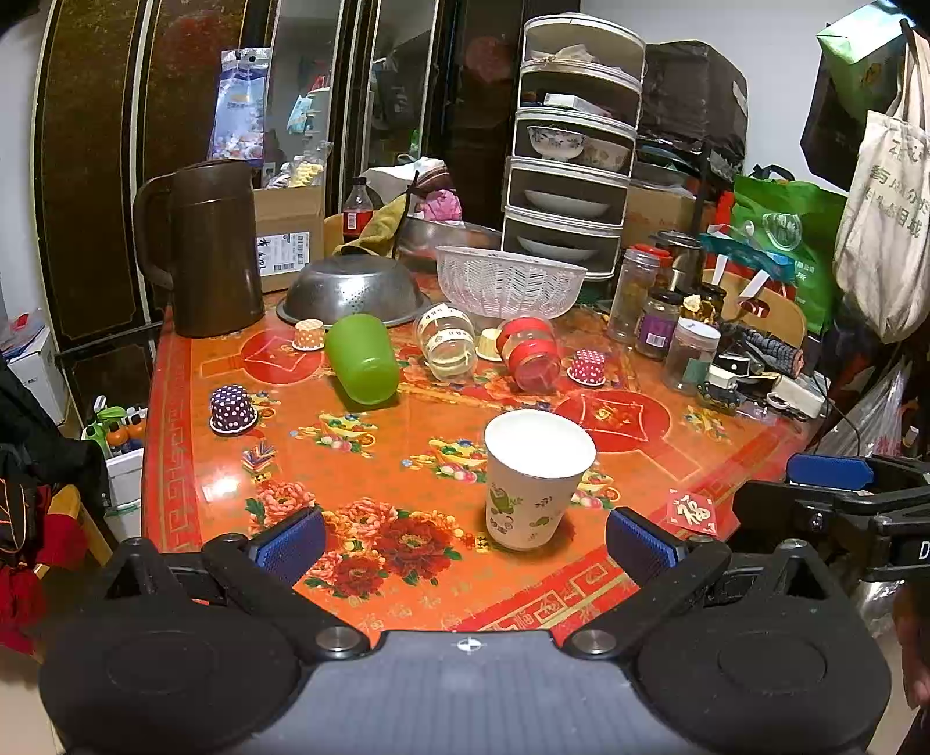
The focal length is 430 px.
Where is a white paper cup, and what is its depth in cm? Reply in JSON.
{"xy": [540, 455], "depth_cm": 26.4}
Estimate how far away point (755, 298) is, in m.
0.900
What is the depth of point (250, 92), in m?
0.808
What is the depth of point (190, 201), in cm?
46.0
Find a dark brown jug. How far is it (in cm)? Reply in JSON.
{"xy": [211, 276], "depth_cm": 52.8}
